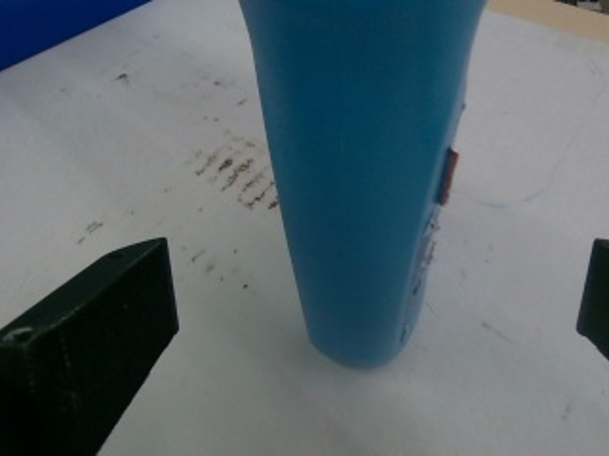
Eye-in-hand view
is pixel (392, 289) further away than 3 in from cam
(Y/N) Y
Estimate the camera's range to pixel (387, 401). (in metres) 0.166 m from the camera.
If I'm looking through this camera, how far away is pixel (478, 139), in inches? About 9.8 in.
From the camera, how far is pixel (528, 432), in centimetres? The camera is 15.2 cm from pixel (528, 432).
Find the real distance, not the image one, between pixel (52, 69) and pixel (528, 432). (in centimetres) My estimate is 39.4 cm.
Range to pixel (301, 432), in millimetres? About 163 mm.
